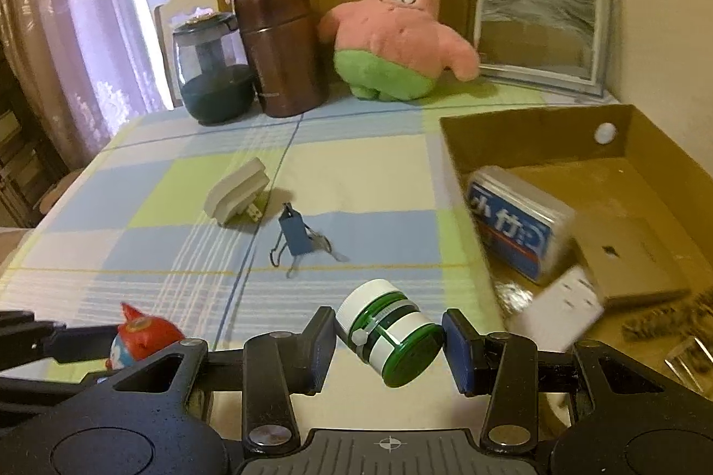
To pick up the small green-and-white jar, how wide is it across?
(A) 26 mm
(B) 14 mm
Answer: (A) 26 mm
Range to the small green-and-white jar?
(A) 189 mm
(B) 124 mm
(C) 289 mm
(D) 81 mm
Answer: (B) 124 mm
how long the small green-and-white jar is?
(A) 19 mm
(B) 36 mm
Answer: (B) 36 mm
Of the white socket block and the open cardboard box seen at (636,127), which has the smaller depth?
(A) the open cardboard box
(B) the white socket block
Answer: (B) the white socket block
How far into the scene is the tan flat box seen at (628,263), counting from the camera?
(A) 124 mm
(B) 259 mm
Answer: (B) 259 mm
Tell me how far into the scene the blue-labelled packet sits, measured from the camera.
(A) 270 mm
(B) 500 mm
(C) 926 mm
Answer: (A) 270 mm
Tell me the distance between the white socket block seen at (565,306) and the blue-labelled packet seen at (519,222).
(A) 44 mm
(B) 66 mm
(C) 20 mm
(D) 30 mm
Answer: (B) 66 mm
What's the distance between the open cardboard box seen at (636,127) and the tan flat box seen at (628,263)?
(A) 303 mm
(B) 182 mm
Answer: (B) 182 mm
